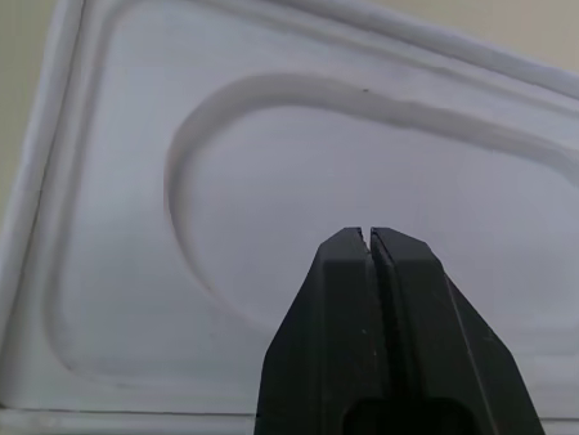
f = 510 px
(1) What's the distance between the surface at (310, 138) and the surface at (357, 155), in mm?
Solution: Around 12 millimeters.
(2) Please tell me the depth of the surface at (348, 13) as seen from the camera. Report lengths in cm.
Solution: Around 12.7 centimeters.
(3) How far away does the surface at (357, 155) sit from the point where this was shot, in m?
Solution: Around 0.122 meters.
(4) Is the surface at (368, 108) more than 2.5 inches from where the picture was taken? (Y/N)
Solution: Y.
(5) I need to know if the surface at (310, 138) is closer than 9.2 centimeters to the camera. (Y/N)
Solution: N.
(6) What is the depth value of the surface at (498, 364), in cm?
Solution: Around 6.2 centimeters.
